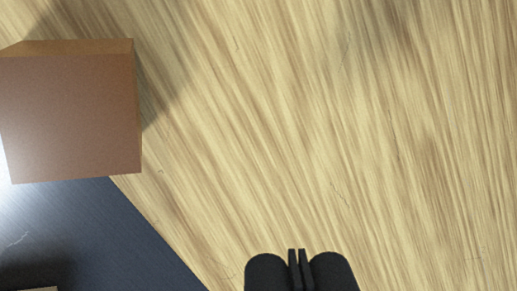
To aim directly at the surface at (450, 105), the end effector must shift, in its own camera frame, up.
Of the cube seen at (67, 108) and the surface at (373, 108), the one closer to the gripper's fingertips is the cube seen at (67, 108).
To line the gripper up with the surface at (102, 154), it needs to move 0.054 m left.
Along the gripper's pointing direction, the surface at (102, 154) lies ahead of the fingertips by 0.031 m.
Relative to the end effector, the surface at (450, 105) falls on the right.
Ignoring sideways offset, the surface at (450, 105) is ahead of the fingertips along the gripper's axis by 0.101 m.
